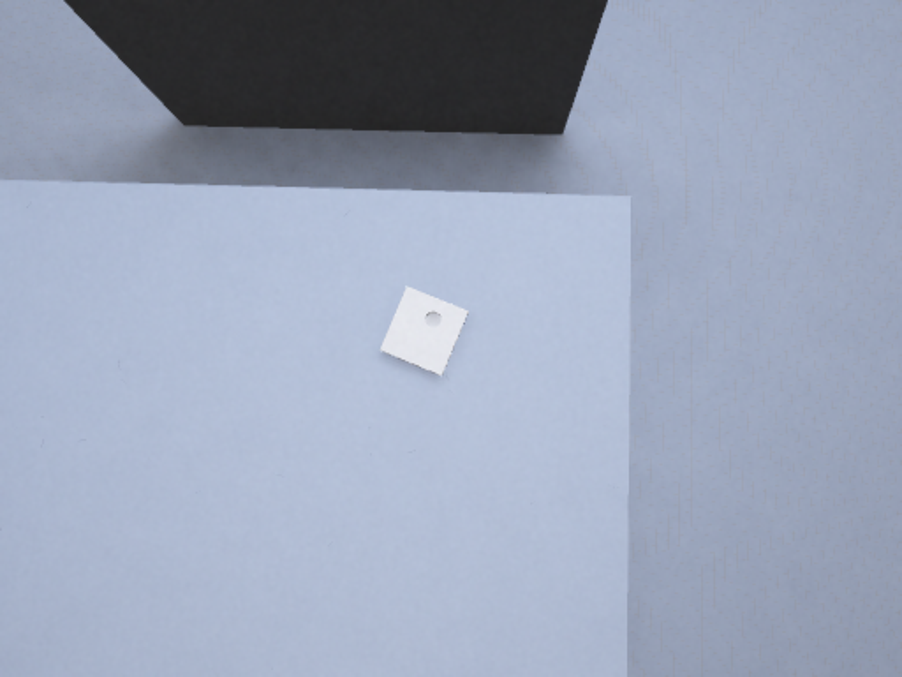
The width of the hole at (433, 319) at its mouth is 1.7 cm.
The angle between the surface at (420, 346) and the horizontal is 0°.
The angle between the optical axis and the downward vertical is 6°.
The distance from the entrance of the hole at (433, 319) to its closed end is 0.9 cm.
